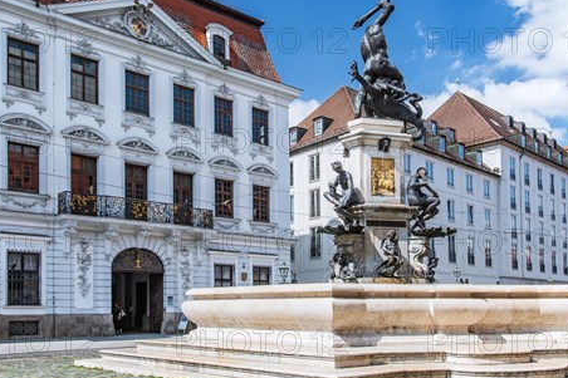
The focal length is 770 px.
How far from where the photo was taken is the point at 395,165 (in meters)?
15.2

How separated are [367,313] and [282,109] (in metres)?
28.0

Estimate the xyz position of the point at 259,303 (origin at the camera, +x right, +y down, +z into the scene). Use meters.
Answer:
(-0.39, 1.82, 12.36)

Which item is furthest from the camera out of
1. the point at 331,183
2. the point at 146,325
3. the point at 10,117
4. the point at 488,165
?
the point at 488,165

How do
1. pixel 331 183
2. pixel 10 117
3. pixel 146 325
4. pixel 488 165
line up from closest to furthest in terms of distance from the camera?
pixel 331 183 < pixel 10 117 < pixel 146 325 < pixel 488 165

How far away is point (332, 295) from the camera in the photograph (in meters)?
11.0

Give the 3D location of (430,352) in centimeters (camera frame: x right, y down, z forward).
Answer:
(210, 234, 1107)

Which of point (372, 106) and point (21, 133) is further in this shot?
point (21, 133)

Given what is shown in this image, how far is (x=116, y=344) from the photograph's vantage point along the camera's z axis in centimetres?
2364

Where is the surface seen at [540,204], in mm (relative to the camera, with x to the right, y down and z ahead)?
(22462, 1319, 67168)

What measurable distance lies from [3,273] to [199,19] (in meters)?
15.2

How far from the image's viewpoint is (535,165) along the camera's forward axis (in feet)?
219

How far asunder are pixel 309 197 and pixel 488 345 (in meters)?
36.8

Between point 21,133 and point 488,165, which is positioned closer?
point 21,133

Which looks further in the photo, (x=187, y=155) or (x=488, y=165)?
(x=488, y=165)

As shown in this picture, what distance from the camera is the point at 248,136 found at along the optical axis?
1444 inches

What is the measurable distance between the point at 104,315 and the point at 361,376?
21711mm

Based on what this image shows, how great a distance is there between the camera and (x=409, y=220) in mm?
14843

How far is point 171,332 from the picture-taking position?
32.1 m

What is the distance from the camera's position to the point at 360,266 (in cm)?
1443

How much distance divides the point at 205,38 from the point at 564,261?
47.5 meters

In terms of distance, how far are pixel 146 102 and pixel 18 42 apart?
6167mm

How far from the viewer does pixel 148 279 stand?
33.5 m
